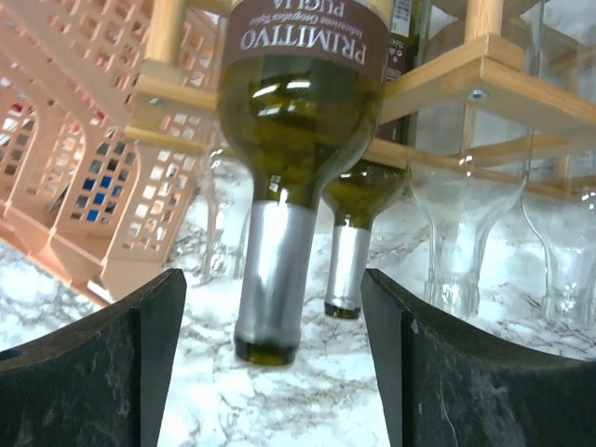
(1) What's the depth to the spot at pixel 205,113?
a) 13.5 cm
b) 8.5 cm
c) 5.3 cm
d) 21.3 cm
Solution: d)
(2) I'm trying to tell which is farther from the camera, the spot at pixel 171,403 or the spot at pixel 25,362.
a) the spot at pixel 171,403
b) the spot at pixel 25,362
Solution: a)
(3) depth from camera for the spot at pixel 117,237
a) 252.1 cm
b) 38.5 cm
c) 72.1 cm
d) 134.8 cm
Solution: b)
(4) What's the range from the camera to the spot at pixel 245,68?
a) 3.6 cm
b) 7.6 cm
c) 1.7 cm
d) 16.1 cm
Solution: d)
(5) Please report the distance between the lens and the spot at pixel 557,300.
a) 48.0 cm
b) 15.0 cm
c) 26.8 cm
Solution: c)
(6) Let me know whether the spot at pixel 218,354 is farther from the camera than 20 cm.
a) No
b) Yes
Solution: b)
